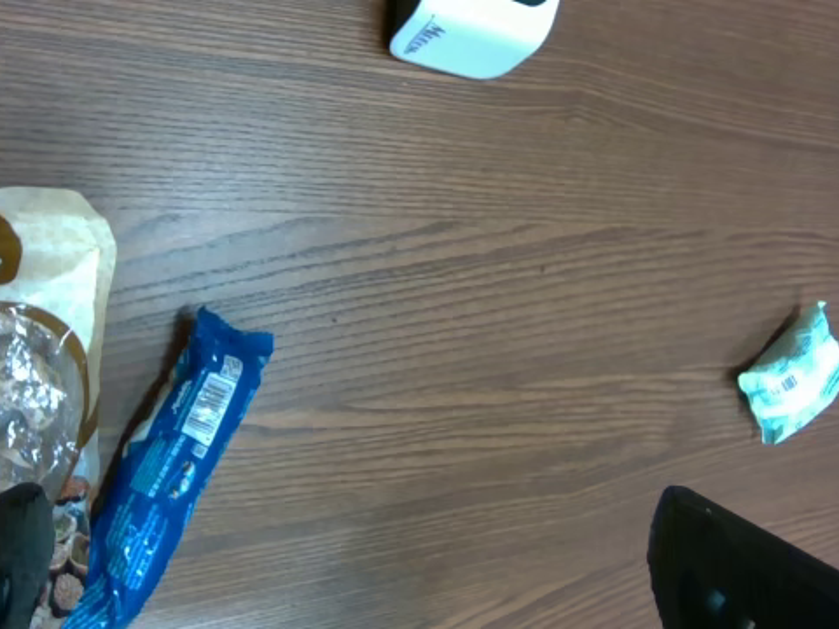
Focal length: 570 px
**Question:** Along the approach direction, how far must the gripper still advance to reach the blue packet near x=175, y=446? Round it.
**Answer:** 16 cm or so.

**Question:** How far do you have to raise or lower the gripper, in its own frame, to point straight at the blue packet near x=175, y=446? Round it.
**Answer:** Shift 12 cm down.

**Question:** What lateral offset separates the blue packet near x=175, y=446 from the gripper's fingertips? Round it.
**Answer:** My estimate is 9 cm left.

